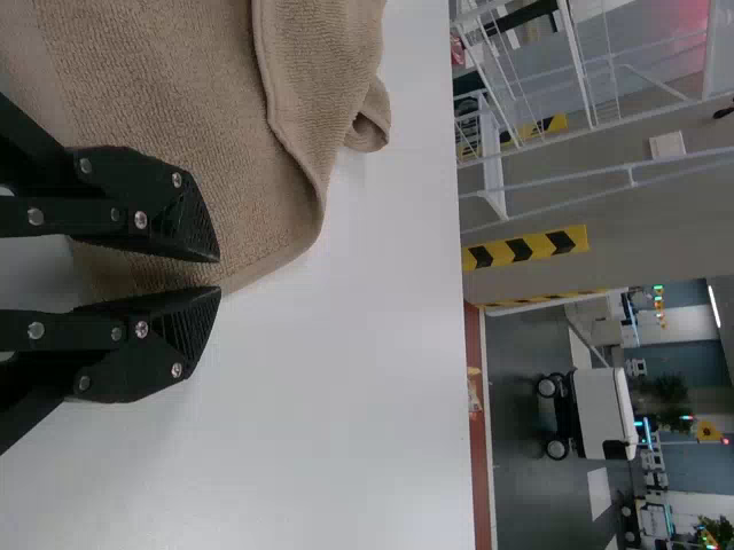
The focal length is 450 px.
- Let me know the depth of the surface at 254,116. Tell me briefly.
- The surface at 254,116 sits 0.25 metres from the camera.
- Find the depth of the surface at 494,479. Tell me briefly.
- Looking through the camera, the surface at 494,479 is about 2.80 metres away.
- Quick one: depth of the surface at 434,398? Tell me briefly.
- Seen from the camera, the surface at 434,398 lies at a depth of 0.40 metres.
